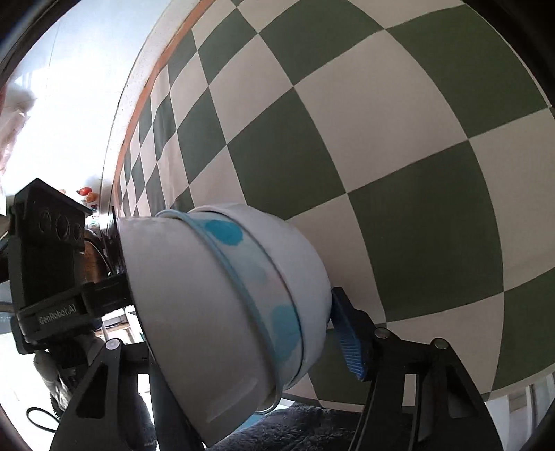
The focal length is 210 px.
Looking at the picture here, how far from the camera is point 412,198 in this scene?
0.273 ft

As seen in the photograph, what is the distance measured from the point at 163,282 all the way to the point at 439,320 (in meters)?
0.12

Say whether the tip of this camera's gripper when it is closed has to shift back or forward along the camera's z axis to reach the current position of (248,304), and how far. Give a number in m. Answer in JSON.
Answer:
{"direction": "back", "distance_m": 0.059}

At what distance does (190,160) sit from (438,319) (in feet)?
0.77

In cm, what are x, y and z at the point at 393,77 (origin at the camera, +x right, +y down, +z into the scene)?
(5.8, -7.8, 7.3)

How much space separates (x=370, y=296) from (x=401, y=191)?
5.7 cm

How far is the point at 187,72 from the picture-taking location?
18.0 cm

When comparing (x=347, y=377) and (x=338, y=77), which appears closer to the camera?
(x=338, y=77)

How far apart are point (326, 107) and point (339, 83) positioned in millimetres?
17

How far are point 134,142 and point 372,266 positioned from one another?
447mm

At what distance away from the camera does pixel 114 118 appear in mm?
328

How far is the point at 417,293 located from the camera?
87 mm

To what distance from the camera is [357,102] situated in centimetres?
8.9

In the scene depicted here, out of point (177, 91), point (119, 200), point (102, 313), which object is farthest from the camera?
point (119, 200)

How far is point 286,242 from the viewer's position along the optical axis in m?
0.10

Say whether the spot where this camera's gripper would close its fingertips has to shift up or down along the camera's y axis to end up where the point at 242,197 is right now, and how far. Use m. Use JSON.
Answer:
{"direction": "up", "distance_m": 0.063}

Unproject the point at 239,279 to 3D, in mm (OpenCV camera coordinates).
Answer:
(-12, 16, 72)

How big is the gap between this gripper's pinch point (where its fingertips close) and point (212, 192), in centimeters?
10.2

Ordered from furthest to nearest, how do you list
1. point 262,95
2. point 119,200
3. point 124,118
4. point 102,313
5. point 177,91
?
point 119,200 → point 124,118 → point 177,91 → point 262,95 → point 102,313

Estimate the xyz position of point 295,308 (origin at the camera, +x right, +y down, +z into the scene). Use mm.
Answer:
(8, 31, 85)

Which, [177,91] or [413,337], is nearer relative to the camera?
[413,337]

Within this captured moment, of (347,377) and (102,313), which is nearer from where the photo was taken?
(102,313)

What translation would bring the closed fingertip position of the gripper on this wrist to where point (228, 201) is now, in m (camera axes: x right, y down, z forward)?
(-0.038, -0.062, 0.035)

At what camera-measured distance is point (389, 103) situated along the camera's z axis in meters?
0.08

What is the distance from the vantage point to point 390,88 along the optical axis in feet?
0.25

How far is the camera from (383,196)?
0.09 meters

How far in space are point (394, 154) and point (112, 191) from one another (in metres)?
0.78
